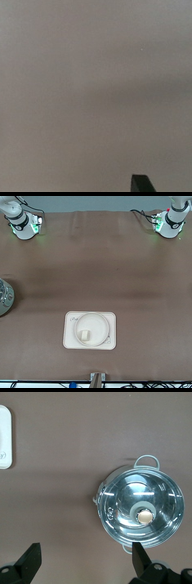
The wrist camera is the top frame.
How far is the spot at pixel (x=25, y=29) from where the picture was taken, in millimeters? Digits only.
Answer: 575
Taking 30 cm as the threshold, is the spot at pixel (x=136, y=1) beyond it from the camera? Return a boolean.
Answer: true
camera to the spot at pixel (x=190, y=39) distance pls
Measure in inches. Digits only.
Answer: 24.7
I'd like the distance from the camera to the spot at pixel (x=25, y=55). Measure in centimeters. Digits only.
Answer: 58.5
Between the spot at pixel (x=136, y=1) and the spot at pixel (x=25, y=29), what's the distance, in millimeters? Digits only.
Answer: 215
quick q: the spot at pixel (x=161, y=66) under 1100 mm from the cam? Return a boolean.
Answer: true
